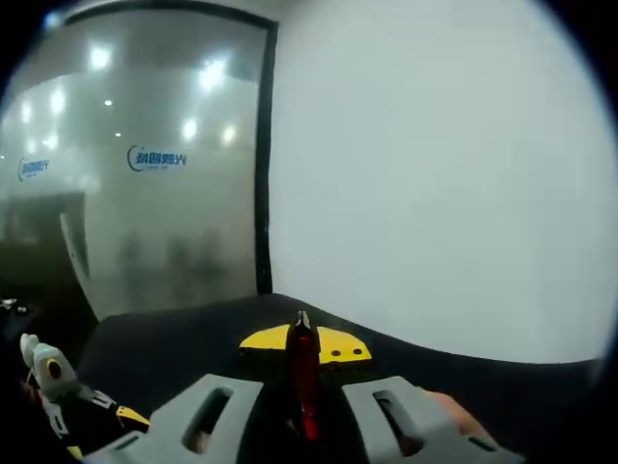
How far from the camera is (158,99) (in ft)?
1.738

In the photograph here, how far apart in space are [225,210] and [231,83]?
591 millimetres

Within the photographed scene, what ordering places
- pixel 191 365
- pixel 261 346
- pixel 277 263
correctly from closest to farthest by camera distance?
pixel 261 346 < pixel 191 365 < pixel 277 263

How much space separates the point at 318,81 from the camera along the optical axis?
0.575m

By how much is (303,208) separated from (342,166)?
197mm

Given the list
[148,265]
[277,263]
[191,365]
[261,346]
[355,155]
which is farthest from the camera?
[277,263]

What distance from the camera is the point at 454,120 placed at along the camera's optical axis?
28.9 centimetres

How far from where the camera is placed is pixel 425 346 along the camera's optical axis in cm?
35.2

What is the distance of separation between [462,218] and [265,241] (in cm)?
69.6

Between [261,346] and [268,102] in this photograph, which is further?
[268,102]

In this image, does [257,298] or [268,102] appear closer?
[257,298]

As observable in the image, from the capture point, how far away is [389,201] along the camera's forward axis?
428 mm

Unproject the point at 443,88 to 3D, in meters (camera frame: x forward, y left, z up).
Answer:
(0.287, -0.284, 0.300)

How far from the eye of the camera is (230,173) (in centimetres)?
75.5

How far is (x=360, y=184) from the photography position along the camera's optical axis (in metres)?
0.487

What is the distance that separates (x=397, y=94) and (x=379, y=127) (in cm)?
9.9

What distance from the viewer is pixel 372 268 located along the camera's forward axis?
1.549 feet

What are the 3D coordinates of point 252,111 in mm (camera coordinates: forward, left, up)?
(794, 251, 541)

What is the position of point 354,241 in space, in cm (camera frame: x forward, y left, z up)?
(51.2, -11.4, -2.5)

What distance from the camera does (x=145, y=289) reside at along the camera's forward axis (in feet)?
1.823

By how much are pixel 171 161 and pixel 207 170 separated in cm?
15.1

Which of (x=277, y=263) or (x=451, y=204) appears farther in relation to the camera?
(x=277, y=263)

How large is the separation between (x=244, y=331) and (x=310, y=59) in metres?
0.944
